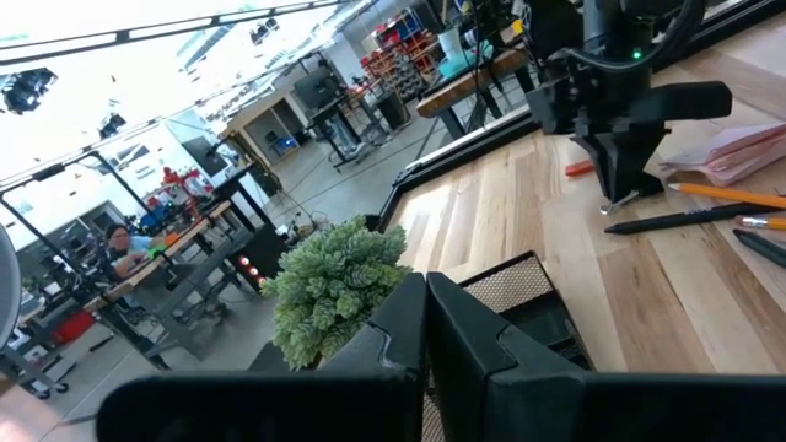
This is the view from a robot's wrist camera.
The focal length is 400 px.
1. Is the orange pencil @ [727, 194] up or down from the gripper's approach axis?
down
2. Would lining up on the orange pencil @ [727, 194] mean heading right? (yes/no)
yes
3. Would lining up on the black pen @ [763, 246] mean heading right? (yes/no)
yes
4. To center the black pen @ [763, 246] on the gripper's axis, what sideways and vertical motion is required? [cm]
23.4 cm right, 4.8 cm down
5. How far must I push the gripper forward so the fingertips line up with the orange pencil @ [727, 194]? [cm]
20.7 cm
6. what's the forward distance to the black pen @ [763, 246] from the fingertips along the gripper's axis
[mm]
146 mm
